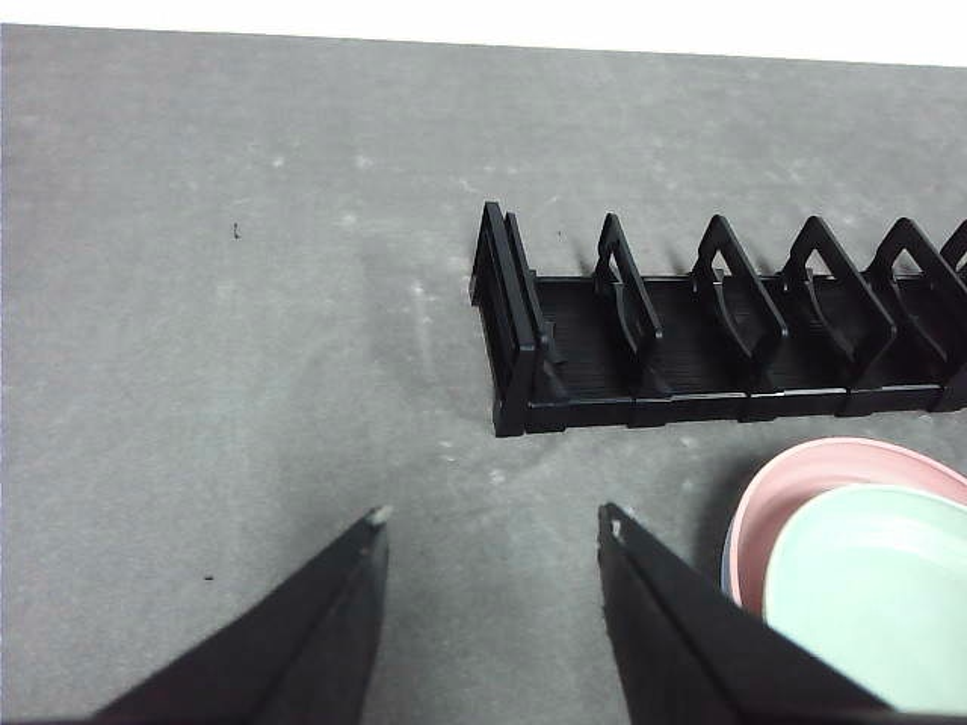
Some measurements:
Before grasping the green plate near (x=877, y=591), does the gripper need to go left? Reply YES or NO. NO
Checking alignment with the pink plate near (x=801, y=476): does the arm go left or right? Right, as far as I can tell.
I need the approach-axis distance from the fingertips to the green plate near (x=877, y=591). Roughly 20.1 centimetres.
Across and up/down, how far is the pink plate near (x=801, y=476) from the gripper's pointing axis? The in-plane displacement from the gripper axis to the pink plate near (x=801, y=476) amounts to 17.3 centimetres to the right and 12.6 centimetres down.
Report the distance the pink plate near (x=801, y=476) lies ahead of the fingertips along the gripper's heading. About 23.9 centimetres, forward only.
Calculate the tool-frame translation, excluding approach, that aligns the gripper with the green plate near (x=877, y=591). The gripper should go 20.5 centimetres to the right and 17.5 centimetres down.
